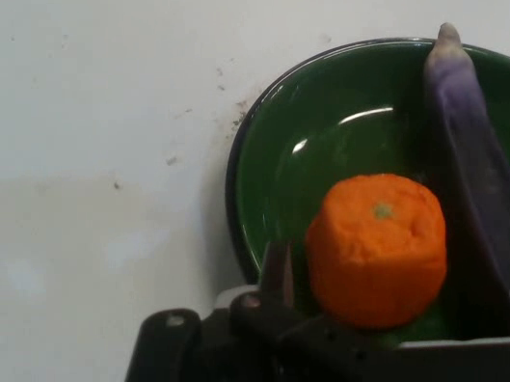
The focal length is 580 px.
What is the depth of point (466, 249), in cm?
27.0
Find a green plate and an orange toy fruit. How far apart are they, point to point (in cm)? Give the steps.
Green plate: pixel (343, 116), depth ≈ 34.1 cm
Orange toy fruit: pixel (376, 236), depth ≈ 24.0 cm
Offset in the image plane ≈ 5.6 cm
Depth offset = 34.1 - 24.0 = 10.1 cm
Distance = √(offset in the image plane² + depth offset²) = √(5.6² + 10.1²) = 11.5 cm
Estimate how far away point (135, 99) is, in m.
0.338
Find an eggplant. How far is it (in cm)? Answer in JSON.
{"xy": [506, 295], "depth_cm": 24.4}
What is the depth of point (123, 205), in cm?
29.1
